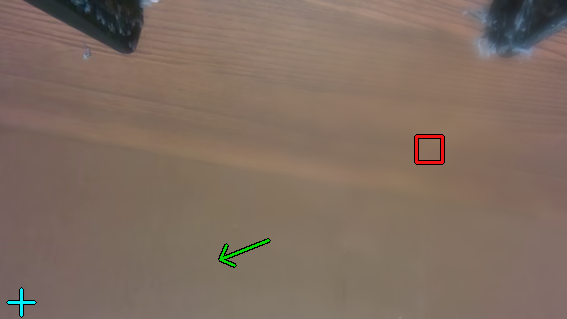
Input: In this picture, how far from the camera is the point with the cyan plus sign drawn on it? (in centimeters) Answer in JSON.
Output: {"value_cm": 52.4}
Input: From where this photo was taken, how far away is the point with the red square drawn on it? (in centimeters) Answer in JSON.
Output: {"value_cm": 48.3}
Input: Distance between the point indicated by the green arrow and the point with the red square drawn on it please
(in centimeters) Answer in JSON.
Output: {"value_cm": 36.7}
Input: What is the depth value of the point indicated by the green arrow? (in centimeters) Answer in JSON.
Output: {"value_cm": 57.2}
